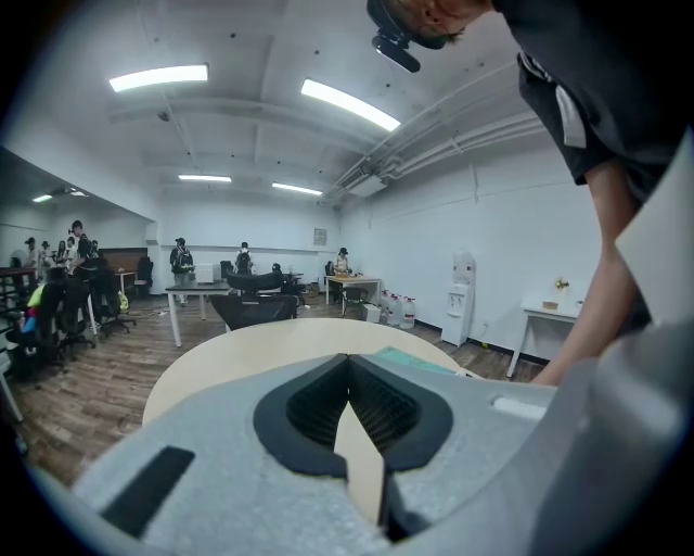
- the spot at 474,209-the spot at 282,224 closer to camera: The spot at 474,209
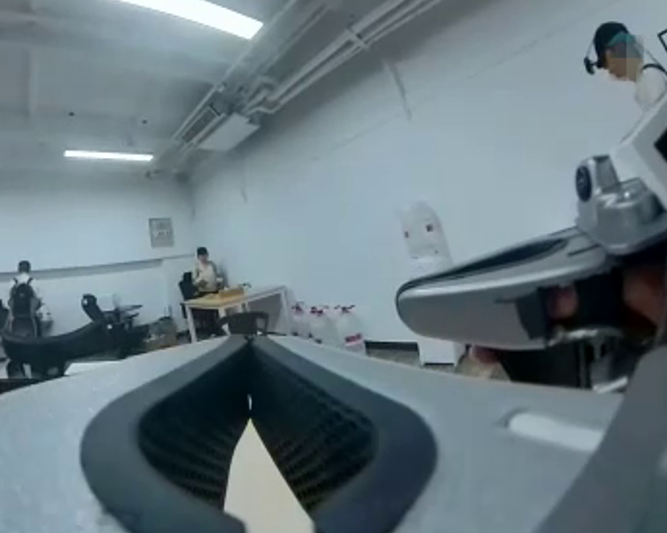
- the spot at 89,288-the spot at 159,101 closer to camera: The spot at 159,101
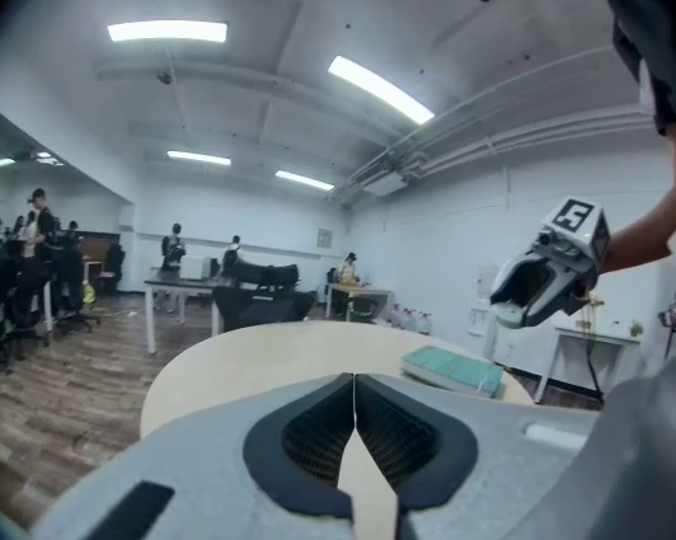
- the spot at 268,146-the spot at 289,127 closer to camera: The spot at 289,127
